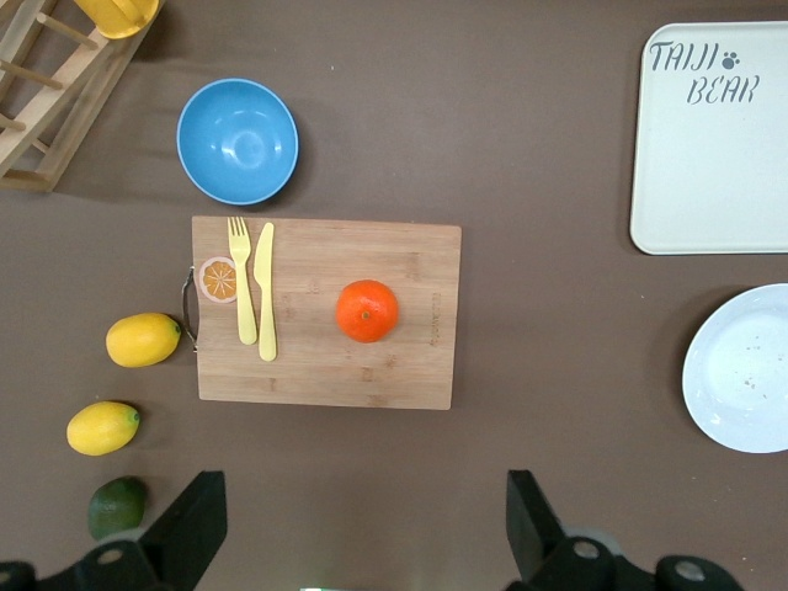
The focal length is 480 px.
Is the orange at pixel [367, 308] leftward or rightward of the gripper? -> Left
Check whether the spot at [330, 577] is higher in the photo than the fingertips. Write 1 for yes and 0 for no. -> 0
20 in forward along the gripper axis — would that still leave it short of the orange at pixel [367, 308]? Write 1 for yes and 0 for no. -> 0
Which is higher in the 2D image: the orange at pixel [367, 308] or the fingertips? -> The orange at pixel [367, 308]
